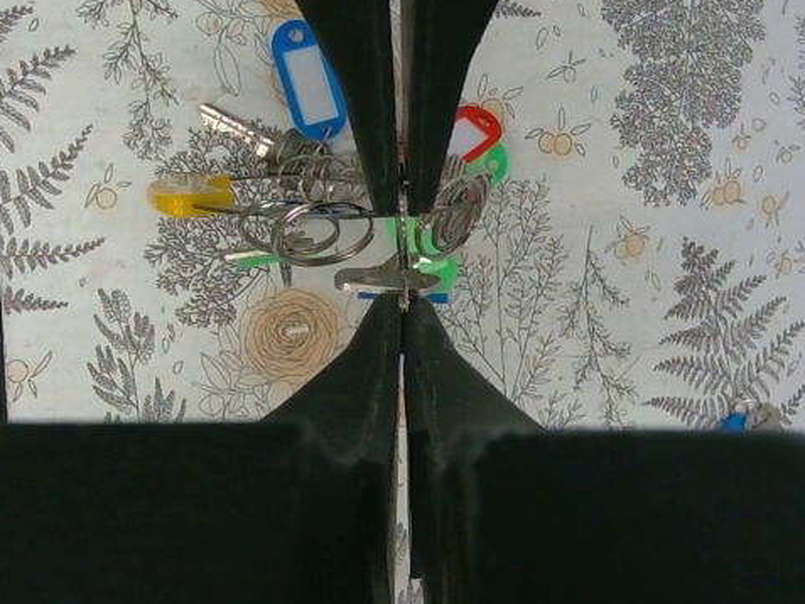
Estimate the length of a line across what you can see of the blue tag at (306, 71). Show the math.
Actual span ~ 4.9 cm
Edge pixels: (291, 20), (327, 138)
Span in pixels = sqrt((327 - 291)**2 + (138 - 20)**2) = 123 px
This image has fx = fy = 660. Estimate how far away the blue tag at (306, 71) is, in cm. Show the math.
Depth = focal length * actual span / span in pixels = 660 * 4.9 / 123 = 26.3 cm
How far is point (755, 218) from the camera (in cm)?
32.9
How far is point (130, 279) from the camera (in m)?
0.255
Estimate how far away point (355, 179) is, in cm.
26.6
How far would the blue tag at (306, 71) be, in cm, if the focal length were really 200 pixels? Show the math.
Depth = focal length * actual span / span in pixels = 200 * 4.9 / 123 = 8.0 cm
